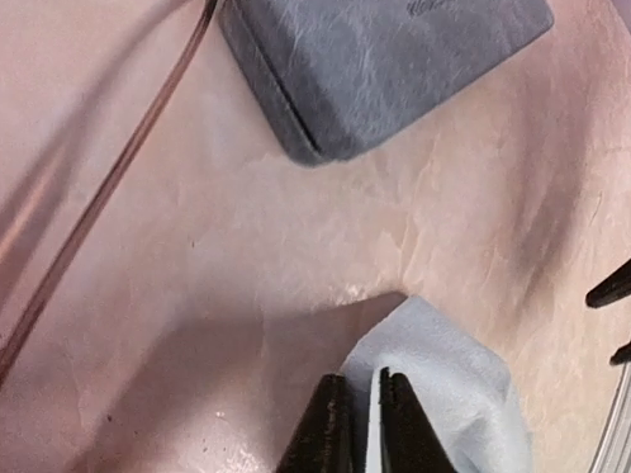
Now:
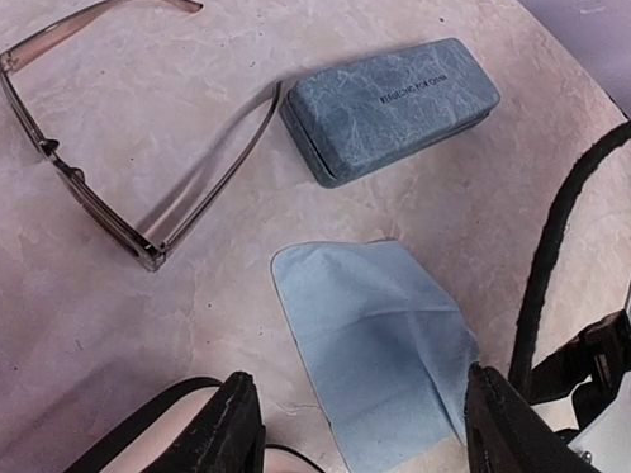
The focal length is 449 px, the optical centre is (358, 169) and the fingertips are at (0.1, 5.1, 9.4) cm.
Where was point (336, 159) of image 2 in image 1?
[333, 126]
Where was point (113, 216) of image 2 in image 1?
out of view
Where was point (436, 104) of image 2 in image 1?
[486, 24]
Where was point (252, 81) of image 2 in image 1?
out of view
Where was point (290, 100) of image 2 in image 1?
[241, 0]
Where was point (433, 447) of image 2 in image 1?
out of view
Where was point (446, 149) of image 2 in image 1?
[475, 90]
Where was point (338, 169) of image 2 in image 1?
[336, 145]
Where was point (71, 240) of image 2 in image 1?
out of view
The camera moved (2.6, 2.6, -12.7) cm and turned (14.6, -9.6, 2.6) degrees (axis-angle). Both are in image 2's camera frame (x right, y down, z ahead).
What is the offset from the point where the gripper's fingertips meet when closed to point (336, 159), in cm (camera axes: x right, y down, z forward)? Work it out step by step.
Match in image 1: (333, 126)
Lens distortion: small
Without the rotation = (333, 126) rotated by (-14.6, 9.6, -2.6) degrees = (410, 241)
Shift in y = 241 − 159 = 82 px
Pixels from centre = 241 − 169 = 72 px
Depth = (focal length × move down − pixels from centre × move ahead) / shift = (449 × 2.6 − 72 × (-12.7)) / 82 = (1167.4 − (-914.4)) / 82 = 2081.8 / 82 = 25.4 cm
Right of the camera = (x − centre x) × depth / focal length = (336 − 358) × 25.4 / 449 = -1.2 cm
Down from the camera = (y − centre y) × depth / focal length = (159 − 169) × 25.4 / 449 = -0.6 cm
From the fingertips = (right, down, depth) − fingertips = (-1.2, -0.6, 25.4) − (0.1, 5.1, 9.4) = (-1.3, -5.7, 16.0) cm
Between the fingers? no
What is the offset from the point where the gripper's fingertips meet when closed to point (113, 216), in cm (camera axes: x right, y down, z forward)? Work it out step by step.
Match in image 1: out of view, so can't triangulate
Depth ≈ 17.9 cm
Right of the camera ≈ -10.9 cm
Down from the camera ≈ 2.1 cm
From the fingertips = (right, down, depth) − fingertips = (-10.9, 2.1, 17.9) − (0.1, 5.1, 9.4) = (-11.0, -3.0, 8.5) cm
Between the fingers? no
